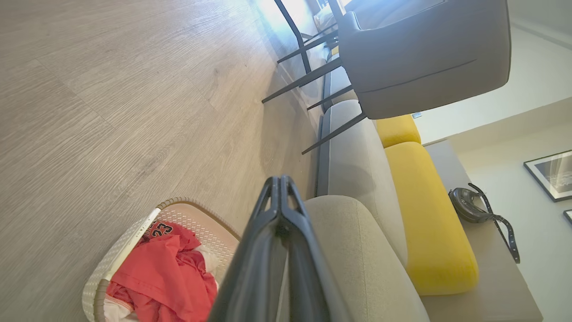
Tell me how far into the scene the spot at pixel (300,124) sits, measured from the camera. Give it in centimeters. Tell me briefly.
Close to 138.0 cm.
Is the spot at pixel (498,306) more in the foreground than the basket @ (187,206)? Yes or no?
No
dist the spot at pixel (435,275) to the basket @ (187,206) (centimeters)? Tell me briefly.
Approximately 140.5 cm.
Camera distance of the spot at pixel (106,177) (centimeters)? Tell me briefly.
The spot at pixel (106,177) sits about 42.6 cm away.
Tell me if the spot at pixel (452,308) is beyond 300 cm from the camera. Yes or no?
No
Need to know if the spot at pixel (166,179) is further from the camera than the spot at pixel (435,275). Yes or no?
No
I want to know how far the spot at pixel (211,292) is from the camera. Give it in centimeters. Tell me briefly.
45.9 cm or so.
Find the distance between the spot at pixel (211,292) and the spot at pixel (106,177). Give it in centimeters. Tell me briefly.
It comes to 32.2 cm.
